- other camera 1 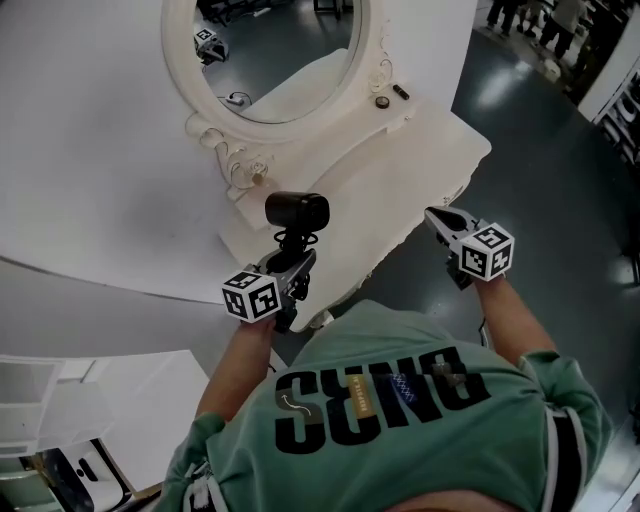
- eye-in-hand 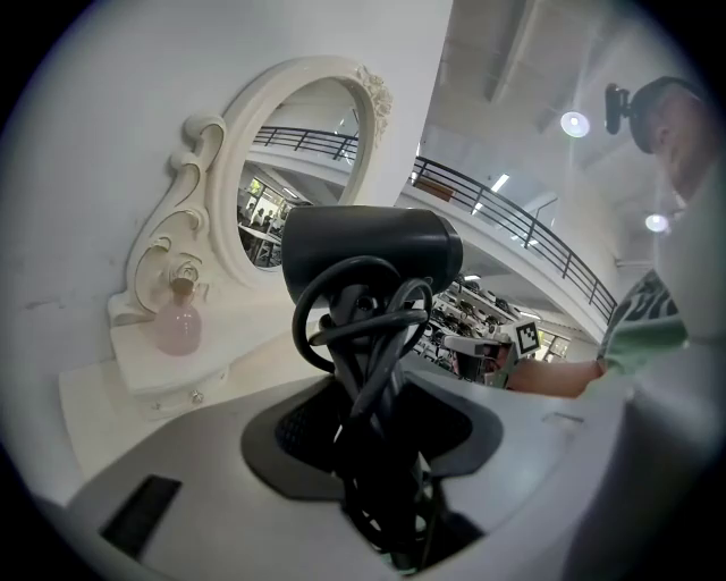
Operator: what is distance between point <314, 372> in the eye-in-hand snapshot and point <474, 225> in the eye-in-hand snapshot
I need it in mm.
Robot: 3259 mm
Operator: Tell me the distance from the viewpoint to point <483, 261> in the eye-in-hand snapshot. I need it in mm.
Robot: 3019 mm from the camera.
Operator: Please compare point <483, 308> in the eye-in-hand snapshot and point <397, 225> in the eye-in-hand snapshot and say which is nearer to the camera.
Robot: Point <397, 225> in the eye-in-hand snapshot, it seems.
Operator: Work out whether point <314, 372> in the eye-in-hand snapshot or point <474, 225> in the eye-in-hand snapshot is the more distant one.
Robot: Farther: point <474, 225> in the eye-in-hand snapshot
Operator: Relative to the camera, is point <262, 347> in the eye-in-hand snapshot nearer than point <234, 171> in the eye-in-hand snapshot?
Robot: nope
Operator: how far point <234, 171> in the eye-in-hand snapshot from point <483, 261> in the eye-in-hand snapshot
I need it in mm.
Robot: Close to 3854 mm.
